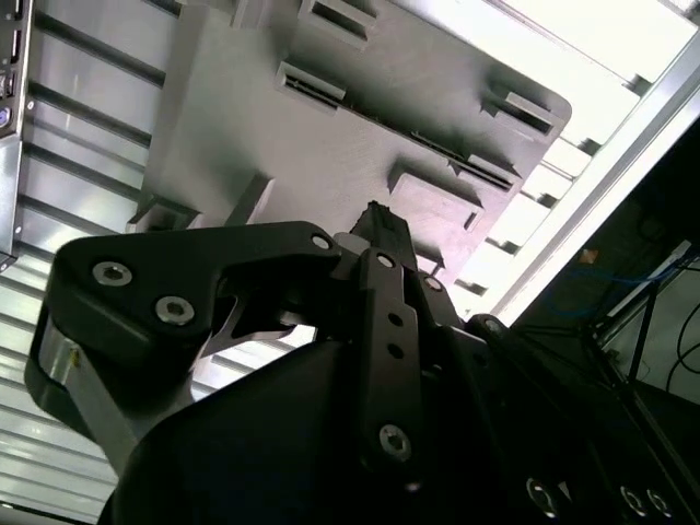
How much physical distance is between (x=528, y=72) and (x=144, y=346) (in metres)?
0.243

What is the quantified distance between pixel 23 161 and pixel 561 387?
32.4 centimetres

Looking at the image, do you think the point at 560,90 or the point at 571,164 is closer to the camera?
the point at 560,90

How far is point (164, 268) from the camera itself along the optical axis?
0.083 m

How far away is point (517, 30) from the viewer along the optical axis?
226mm

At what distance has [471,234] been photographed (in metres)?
0.284

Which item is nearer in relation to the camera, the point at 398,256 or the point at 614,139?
the point at 398,256

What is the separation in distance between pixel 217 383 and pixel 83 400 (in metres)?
0.319

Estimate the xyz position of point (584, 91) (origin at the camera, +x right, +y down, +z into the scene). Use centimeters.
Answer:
(13.3, -9.4, 24.2)

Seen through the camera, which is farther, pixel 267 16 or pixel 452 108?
pixel 452 108

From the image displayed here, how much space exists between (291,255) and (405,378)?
42mm

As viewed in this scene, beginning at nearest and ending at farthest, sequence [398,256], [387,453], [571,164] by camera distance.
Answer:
[387,453] < [398,256] < [571,164]

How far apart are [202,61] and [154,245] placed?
18.5 centimetres

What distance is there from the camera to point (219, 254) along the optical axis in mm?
94

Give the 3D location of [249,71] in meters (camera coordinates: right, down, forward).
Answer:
(-0.054, -0.102, 0.236)

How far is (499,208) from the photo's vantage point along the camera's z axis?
0.901 feet

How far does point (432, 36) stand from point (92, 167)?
0.729 ft

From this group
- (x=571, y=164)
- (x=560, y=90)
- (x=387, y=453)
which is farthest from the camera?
(x=571, y=164)

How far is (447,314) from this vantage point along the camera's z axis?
0.393 ft

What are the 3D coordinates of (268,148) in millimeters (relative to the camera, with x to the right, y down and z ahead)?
(-48, -66, 258)

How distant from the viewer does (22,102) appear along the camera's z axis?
243mm

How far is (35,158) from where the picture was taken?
0.273 metres

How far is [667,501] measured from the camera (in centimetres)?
8.4
